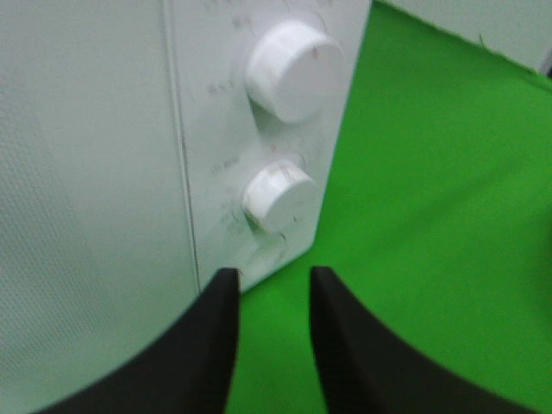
The camera sees the spot at 242,366 at a depth of 26.6 centimeters.
The distance from the camera to the spot at 203,363 is 7.3 centimeters.
Looking at the spot at 348,328 and the spot at 388,387, the camera sits closer to the spot at 388,387.
Going straight from the spot at 348,328 to the spot at 398,392 covers 2.2 centimeters.
